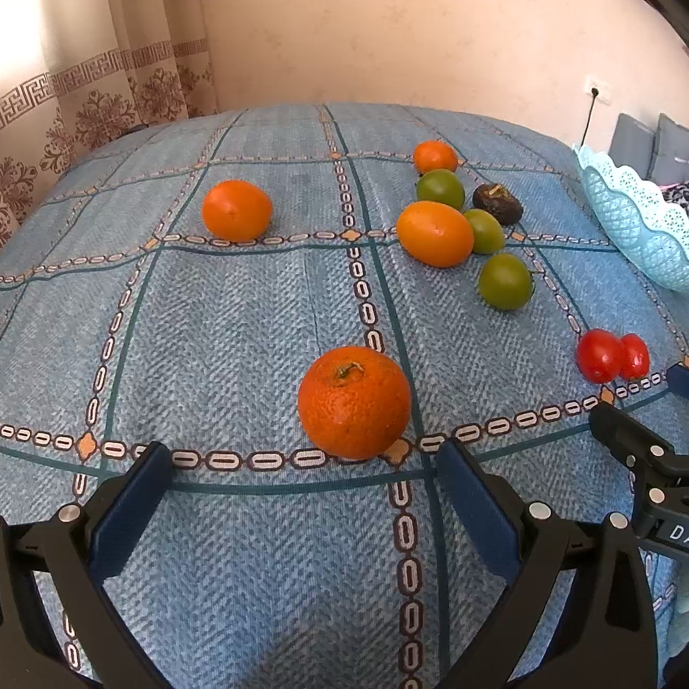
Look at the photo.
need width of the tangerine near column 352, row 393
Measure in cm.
3.6
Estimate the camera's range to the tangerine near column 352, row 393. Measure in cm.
9.5
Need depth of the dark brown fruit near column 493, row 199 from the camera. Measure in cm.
18.5
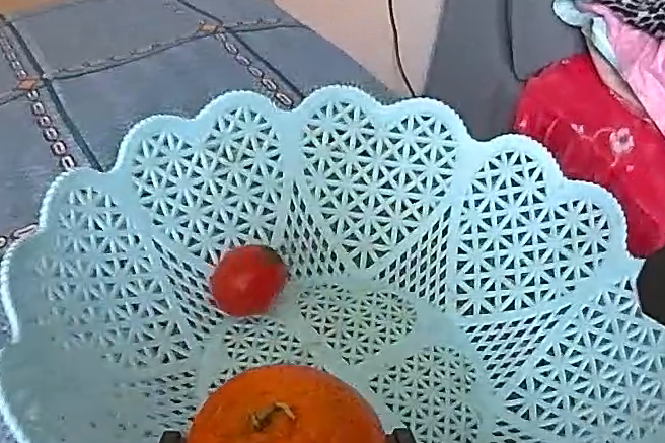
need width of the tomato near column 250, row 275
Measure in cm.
2.4
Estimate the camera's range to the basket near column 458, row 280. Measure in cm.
24.4
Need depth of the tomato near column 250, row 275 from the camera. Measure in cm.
22.4
